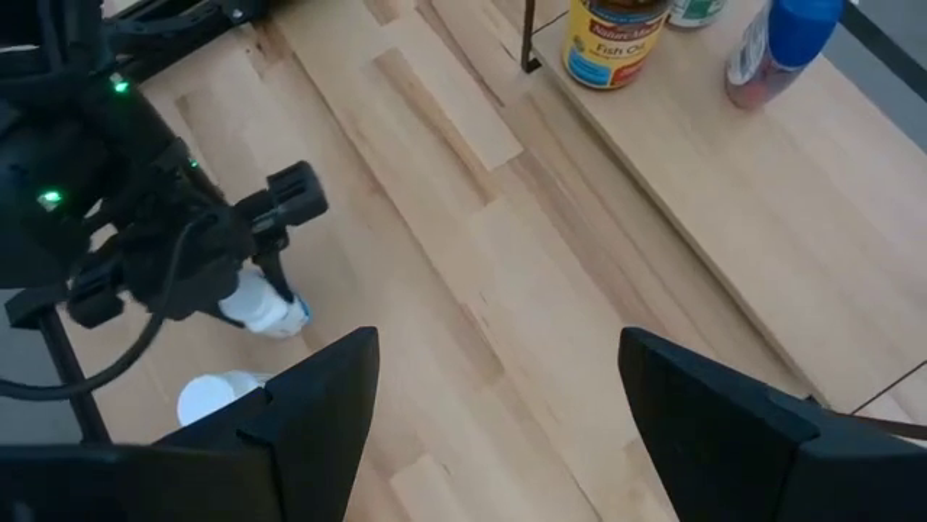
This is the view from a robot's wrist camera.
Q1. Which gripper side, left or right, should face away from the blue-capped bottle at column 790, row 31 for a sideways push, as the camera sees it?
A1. left

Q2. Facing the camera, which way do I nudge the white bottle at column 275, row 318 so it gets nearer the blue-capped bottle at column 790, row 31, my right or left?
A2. left

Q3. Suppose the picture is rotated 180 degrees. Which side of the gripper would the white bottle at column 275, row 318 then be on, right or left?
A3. right

